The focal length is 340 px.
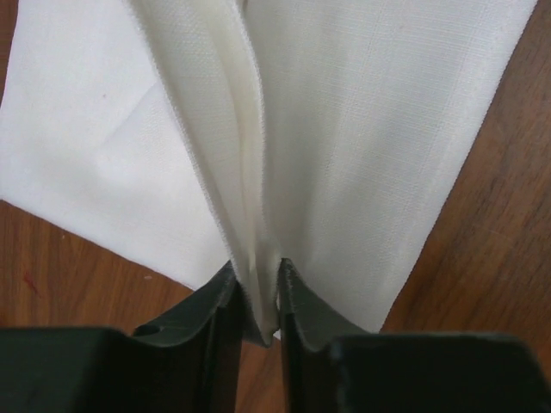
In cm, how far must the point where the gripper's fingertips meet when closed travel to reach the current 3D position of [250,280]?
2.1

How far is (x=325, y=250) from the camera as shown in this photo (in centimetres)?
15.7

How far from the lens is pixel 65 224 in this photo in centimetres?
22.5

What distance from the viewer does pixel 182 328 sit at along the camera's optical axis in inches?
2.90

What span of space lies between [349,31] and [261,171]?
69 millimetres

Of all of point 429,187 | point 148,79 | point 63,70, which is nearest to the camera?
point 429,187

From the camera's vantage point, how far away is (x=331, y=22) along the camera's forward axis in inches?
5.55

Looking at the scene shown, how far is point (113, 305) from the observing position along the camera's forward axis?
226mm

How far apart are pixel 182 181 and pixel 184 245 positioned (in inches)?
1.44

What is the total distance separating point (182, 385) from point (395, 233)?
11.5 centimetres

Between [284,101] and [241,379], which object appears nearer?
[284,101]

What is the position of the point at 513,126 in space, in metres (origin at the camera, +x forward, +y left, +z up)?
(0.124, -0.087, 0.031)

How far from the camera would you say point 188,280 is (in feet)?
0.632

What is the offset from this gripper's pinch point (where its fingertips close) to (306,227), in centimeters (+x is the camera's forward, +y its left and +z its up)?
(0.9, -2.0, 1.6)

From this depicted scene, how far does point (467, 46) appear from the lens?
12.5 cm

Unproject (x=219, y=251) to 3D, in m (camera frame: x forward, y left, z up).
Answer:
(0.181, 0.033, -0.023)

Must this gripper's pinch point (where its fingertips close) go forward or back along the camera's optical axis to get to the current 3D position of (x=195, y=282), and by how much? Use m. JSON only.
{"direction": "forward", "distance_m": 0.043}

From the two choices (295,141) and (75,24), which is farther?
(75,24)

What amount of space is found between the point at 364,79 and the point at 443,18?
0.116 ft

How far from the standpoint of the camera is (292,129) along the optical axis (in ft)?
0.500

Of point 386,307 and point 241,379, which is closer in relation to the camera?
point 386,307

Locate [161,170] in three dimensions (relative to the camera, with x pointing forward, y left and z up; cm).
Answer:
(18.3, 6.5, 2.1)

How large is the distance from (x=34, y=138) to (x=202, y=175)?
15.9 cm

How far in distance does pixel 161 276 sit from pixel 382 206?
0.138m

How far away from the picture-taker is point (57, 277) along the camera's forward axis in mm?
246

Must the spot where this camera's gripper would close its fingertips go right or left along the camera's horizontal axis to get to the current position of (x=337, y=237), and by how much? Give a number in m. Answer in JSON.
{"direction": "right", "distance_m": 0.034}

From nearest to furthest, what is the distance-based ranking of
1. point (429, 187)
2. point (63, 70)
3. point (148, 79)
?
1. point (429, 187)
2. point (148, 79)
3. point (63, 70)
